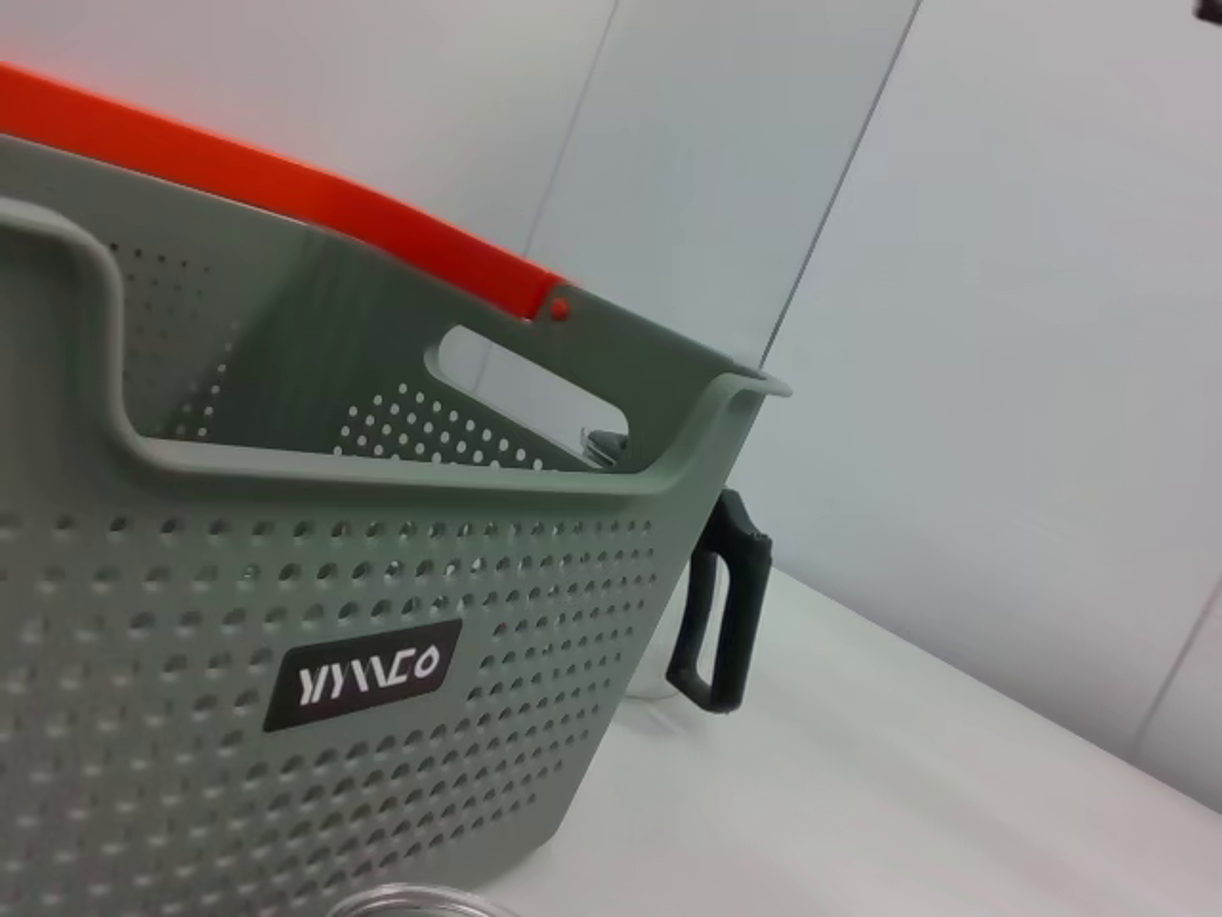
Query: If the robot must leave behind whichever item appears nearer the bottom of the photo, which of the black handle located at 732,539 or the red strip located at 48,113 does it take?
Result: the red strip
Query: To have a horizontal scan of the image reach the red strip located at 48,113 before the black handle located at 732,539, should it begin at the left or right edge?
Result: left
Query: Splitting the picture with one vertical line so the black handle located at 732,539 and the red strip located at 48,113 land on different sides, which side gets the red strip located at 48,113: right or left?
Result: left
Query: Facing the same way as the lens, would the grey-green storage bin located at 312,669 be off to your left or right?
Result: left
